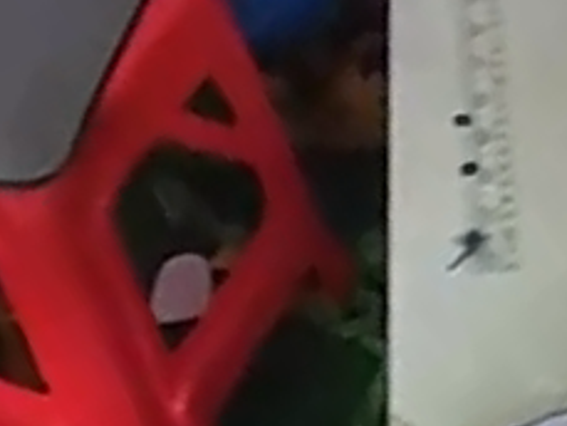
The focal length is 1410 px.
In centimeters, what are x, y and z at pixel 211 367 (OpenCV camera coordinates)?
(-7.5, 16.6, 155.0)

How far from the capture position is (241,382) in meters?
1.60

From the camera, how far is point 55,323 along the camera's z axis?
1441mm

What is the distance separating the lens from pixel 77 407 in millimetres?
1520

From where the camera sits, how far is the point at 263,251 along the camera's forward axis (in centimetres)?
161.2

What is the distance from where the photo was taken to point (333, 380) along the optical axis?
162.3 cm

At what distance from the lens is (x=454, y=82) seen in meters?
0.73

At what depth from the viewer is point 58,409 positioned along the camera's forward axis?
5.029ft

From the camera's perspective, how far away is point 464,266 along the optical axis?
2.156 feet

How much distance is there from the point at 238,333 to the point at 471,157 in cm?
90.8

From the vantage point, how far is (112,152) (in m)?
1.29

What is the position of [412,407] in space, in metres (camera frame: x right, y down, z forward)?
(0.057, 0.086, 0.622)

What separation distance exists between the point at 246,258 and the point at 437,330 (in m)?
0.96

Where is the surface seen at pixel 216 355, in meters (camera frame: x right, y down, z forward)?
(-0.071, 0.155, 1.569)

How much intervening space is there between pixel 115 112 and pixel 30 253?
17.7 centimetres

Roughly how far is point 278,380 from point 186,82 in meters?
0.39
